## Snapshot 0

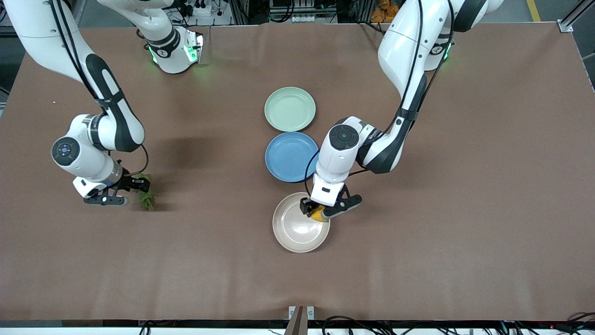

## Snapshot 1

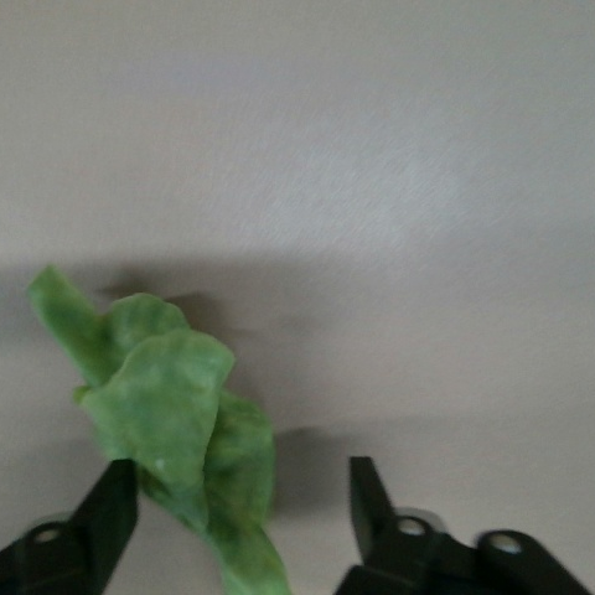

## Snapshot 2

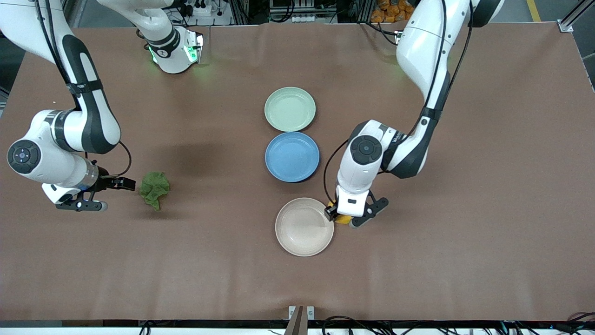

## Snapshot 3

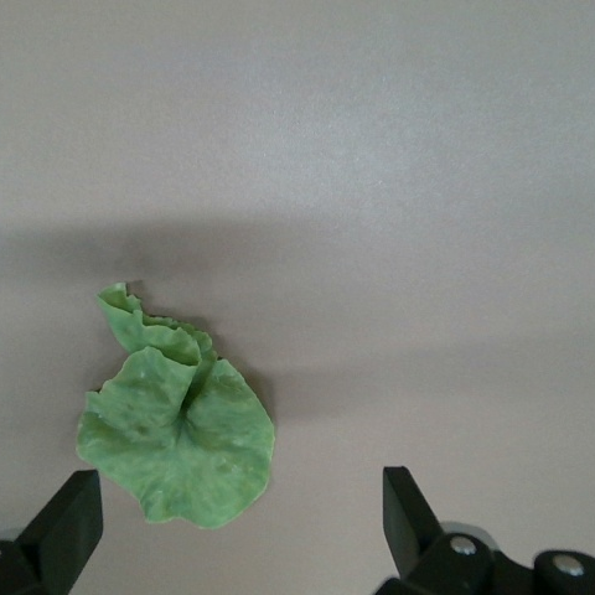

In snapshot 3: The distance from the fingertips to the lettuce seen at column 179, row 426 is 0.10 metres.
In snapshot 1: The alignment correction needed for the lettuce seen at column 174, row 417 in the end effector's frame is 0.02 metres left and 0.03 metres up.
